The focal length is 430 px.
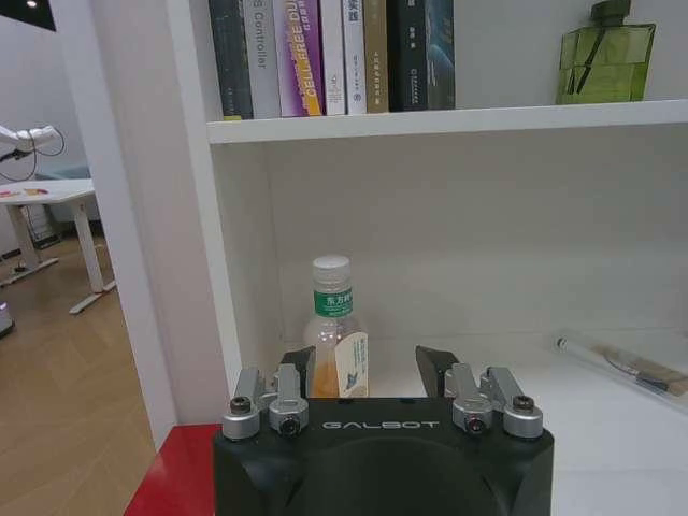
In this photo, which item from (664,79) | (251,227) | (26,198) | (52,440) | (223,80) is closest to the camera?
(223,80)

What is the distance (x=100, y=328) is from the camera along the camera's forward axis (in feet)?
8.098

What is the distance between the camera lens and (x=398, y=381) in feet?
1.883

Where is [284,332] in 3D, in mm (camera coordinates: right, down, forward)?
(-98, 108, 675)

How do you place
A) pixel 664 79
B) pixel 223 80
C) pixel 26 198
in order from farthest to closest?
pixel 26 198, pixel 664 79, pixel 223 80

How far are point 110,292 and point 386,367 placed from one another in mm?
2920

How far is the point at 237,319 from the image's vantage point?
1.378 ft

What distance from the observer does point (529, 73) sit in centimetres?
55.3

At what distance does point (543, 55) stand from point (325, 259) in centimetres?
39.9

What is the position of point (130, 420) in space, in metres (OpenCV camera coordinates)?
(-0.858, 0.621, 1.681)

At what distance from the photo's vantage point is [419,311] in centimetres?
66.9

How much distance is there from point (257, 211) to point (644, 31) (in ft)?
1.669

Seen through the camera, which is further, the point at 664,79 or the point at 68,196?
the point at 68,196

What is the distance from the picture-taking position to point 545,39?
540 millimetres

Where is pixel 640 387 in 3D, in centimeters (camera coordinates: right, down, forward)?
(36.7, 15.3, 52.6)

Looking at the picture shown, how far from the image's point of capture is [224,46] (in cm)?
38.3

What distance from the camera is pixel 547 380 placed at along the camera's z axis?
0.560 metres

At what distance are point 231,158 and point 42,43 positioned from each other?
509.3 cm

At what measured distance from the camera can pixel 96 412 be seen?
5.723ft

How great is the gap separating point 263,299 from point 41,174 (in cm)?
426.2

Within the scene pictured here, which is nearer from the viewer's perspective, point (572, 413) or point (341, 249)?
point (572, 413)

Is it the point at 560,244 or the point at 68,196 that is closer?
the point at 560,244

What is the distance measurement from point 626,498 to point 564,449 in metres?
0.068
